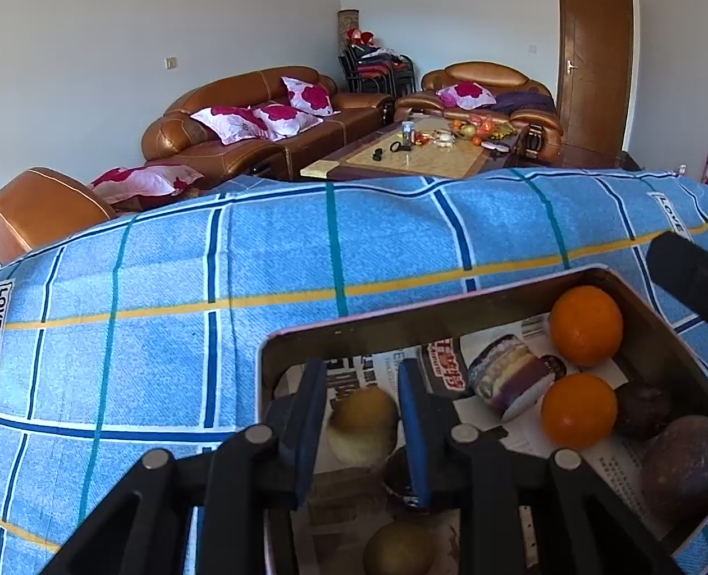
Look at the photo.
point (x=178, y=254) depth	20.8cm
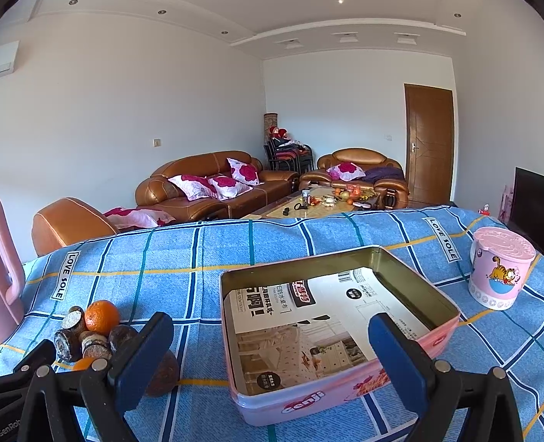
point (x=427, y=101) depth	302.9cm
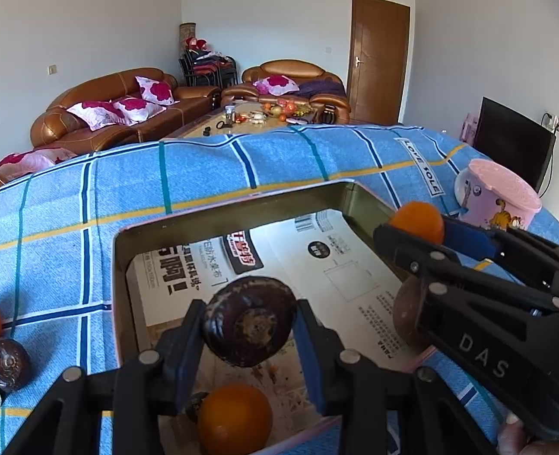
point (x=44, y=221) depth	17.1cm
